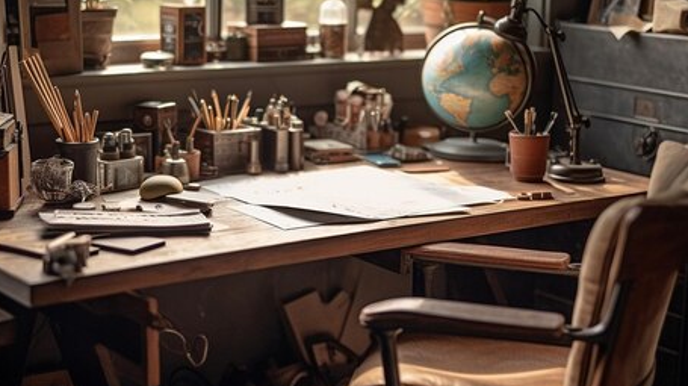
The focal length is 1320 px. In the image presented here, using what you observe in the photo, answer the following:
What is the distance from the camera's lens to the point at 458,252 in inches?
123

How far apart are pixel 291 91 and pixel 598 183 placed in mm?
954

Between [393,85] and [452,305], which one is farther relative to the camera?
[393,85]

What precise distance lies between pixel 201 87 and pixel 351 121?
479mm

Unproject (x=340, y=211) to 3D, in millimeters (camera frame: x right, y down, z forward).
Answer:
(-7, 44, 3226)

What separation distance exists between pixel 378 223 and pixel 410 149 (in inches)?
30.8

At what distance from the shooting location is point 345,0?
4.32 metres

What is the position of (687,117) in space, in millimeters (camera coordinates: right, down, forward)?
(989, -218, 3855)

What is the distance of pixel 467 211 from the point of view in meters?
3.32

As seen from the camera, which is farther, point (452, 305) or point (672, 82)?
point (672, 82)

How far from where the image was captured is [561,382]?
2900mm

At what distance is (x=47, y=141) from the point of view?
356cm

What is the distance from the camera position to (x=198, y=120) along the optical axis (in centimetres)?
366

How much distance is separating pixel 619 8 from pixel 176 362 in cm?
179

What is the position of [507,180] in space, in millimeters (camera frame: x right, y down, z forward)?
(453, -34, 3700)

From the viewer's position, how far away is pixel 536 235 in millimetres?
4186

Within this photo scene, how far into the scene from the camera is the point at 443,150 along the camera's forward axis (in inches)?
156

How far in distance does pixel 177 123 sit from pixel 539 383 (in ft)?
4.49

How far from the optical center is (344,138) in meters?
4.00

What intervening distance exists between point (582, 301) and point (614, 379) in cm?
16

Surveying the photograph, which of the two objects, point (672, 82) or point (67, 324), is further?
point (672, 82)
